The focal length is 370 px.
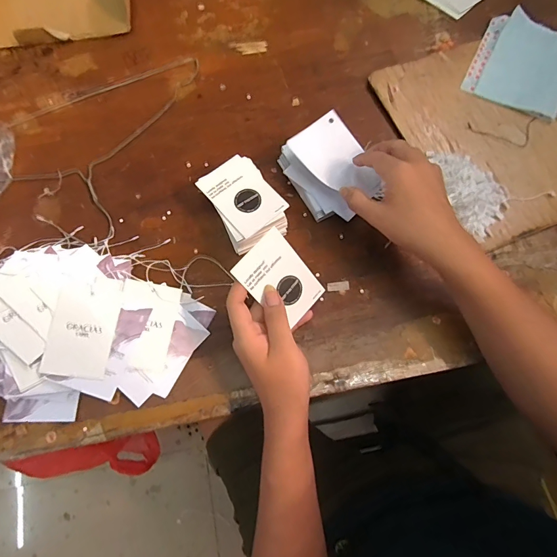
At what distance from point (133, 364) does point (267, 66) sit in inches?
16.89

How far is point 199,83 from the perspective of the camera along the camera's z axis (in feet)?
1.648

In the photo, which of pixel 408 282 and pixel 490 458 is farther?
pixel 490 458

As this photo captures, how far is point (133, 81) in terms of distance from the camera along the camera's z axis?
50.4 cm

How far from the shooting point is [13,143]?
46.4 centimetres

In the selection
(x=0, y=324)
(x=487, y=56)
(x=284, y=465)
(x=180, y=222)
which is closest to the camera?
(x=284, y=465)

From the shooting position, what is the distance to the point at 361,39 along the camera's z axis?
1.703 feet

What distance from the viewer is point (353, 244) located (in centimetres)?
42.5

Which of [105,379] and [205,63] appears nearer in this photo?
[105,379]

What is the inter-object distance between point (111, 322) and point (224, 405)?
5.65 inches

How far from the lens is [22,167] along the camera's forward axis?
0.457 metres

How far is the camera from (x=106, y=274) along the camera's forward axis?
15.45 inches

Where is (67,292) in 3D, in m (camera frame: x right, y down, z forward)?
(-0.217, 0.014, 0.375)

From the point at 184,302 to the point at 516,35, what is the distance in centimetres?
58.0

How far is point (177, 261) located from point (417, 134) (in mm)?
340

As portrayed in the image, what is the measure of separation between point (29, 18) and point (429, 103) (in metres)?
0.579

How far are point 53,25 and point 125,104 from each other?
0.182 metres

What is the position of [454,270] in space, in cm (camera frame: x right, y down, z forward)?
(15.8, -0.7, 33.0)

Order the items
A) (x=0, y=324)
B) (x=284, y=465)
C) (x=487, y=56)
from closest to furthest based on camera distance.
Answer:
(x=284, y=465), (x=0, y=324), (x=487, y=56)

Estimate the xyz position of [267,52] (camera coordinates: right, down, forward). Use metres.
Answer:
(-0.015, -0.320, 0.519)

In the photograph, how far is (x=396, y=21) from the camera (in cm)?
53.6

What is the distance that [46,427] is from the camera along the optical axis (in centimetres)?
36.2

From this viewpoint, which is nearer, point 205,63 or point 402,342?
point 402,342
